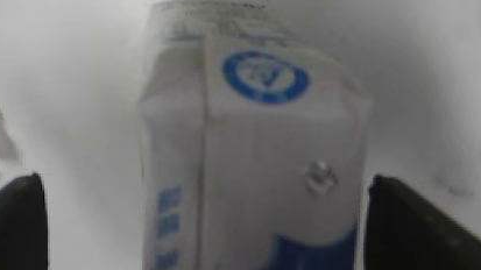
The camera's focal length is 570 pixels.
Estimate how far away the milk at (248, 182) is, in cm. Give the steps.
Real span ≈ 3.5 cm
Edges: (145, 182), (361, 183)
Span in pixels = √((361 - 145)² + (183 - 182)²) = 216 px
Depth = focal length × real span / span in pixels = 570 × 3.5 / 216 = 9.2 cm
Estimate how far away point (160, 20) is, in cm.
17.8
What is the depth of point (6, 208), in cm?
10.1
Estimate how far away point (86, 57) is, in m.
0.193
